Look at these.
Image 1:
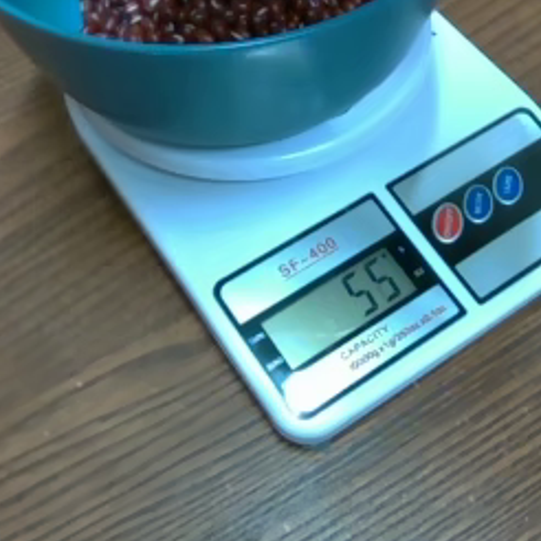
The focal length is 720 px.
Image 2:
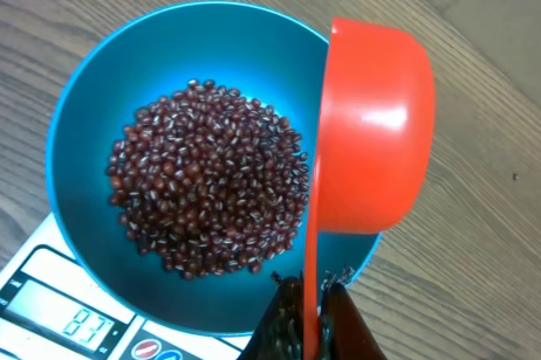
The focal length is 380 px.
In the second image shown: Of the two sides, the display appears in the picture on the left.
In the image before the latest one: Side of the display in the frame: right.
